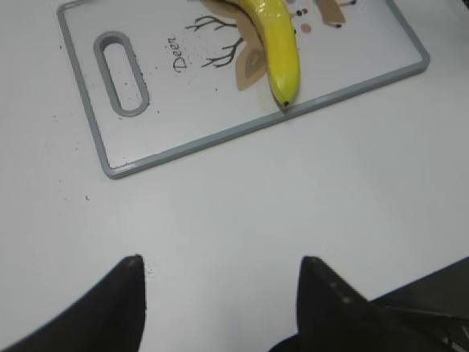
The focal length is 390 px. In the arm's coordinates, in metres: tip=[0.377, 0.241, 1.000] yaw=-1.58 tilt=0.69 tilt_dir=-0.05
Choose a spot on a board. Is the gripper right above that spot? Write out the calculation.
Board: at (196, 104)
Where the gripper would land: (208, 307)
Gap right in the picture: about -0.016 m
Gap up in the picture: about 0.202 m
Picture right, in the arm's axes = (cos(yaw), sin(yaw)) = (cos(-1.58), sin(-1.58)) = (-0.009, -1.000)
Picture up, in the arm's axes = (-sin(yaw), cos(yaw)) = (1.000, -0.009)
Move = gap right * picture right + gap up * picture up = -0.016 * (-0.009, -1.000) + 0.202 * (1.000, -0.009) = (0.202, 0.014) m
New position = tip + move = (0.377, 0.241) + (0.202, 0.014) = (0.579, 0.255) m
Distance to move = sqrt(0.202^2 + 0.014^2) = 0.202 m
Lined up (within 0.02 m)? 0.202 >= 0.02, so no
